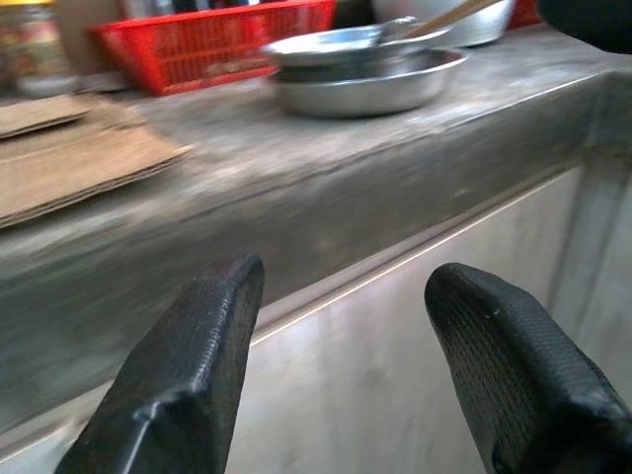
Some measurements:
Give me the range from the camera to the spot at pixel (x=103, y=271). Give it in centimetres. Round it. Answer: About 18 cm.
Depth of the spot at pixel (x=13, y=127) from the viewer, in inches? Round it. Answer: About 14 in.
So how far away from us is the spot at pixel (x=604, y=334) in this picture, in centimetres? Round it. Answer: About 49 cm.
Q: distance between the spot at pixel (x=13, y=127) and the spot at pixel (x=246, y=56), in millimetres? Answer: About 275 mm.
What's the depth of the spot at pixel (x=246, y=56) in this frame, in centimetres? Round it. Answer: About 52 cm.
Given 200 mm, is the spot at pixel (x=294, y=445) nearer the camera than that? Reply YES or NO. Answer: NO.
